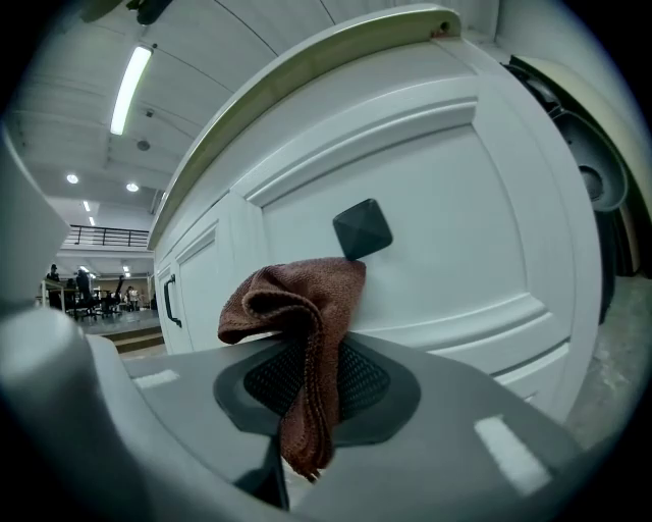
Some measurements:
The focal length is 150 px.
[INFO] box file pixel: Not in view.
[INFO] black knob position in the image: (362, 229)
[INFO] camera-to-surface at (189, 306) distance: 24 centimeters.
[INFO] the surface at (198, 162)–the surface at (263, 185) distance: 20 centimeters.
